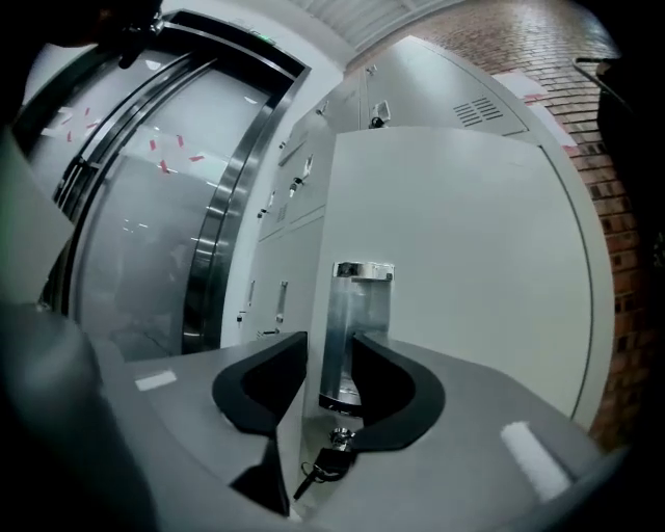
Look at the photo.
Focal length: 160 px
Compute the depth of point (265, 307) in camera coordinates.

18.1 inches

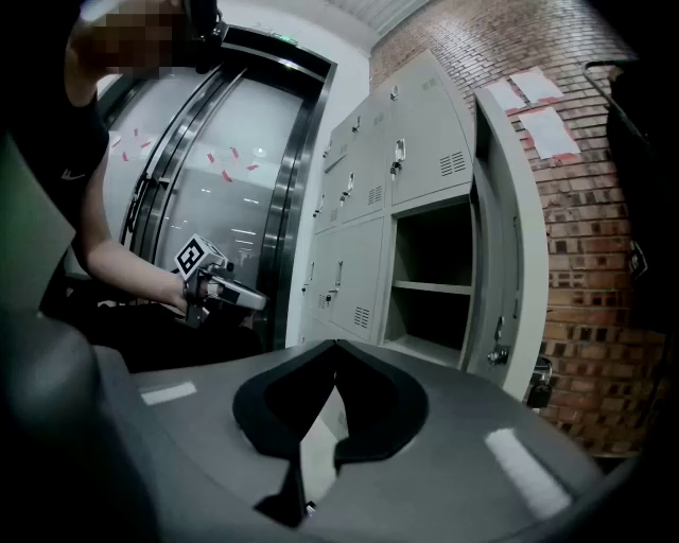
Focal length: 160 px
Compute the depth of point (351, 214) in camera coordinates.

26.6 inches

